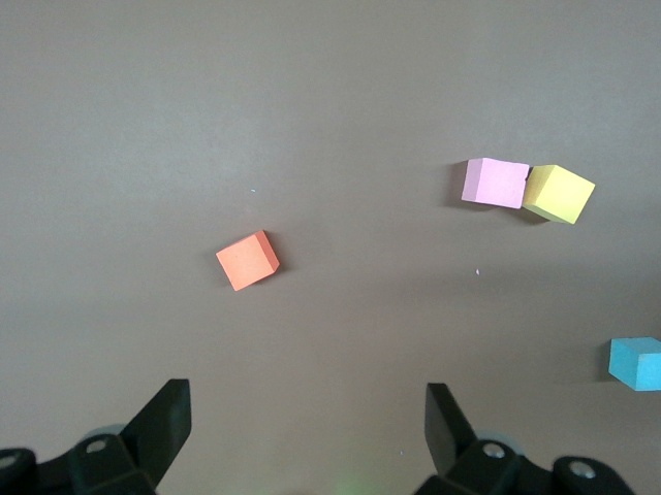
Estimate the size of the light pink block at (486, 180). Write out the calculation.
Real size ≈ 7.8 cm
Endpoints: (465, 177), (524, 186)
Size in pixels = sqrt((524 - 465)^2 + (186 - 177)^2) = 60 px
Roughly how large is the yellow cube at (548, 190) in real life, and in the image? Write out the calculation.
Real size ≈ 8.1 cm
Endpoints: (527, 180), (583, 207)
Size in pixels = sqrt((583 - 527)^2 + (207 - 180)^2) = 62 px
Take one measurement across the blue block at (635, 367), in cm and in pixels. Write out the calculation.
Real size ≈ 8.1 cm
Endpoints: (635, 338), (635, 389)
Size in pixels = 389 - 338 = 51 px
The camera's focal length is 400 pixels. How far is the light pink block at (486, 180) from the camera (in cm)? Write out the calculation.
Depth = focal length * real size / size in pixels = 400 * 7.8 / 60 = 52.0 cm
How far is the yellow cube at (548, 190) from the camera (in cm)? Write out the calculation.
Depth = focal length * real size / size in pixels = 400 * 8.1 / 62 = 52.3 cm
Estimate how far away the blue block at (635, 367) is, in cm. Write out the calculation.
Depth = focal length * real size / size in pixels = 400 * 8.1 / 51 = 63.5 cm
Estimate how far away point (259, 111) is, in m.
0.570
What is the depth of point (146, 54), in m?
0.556
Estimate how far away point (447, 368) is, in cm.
63.5
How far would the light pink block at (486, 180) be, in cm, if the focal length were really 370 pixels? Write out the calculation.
Depth = focal length * real size / size in pixels = 370 * 7.8 / 60 = 48.1 cm
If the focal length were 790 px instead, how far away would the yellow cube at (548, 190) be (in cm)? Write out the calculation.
Depth = focal length * real size / size in pixels = 790 * 8.1 / 62 = 103.2 cm
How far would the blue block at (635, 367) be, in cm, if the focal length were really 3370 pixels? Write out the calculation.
Depth = focal length * real size / size in pixels = 3370 * 8.1 / 51 = 535.2 cm
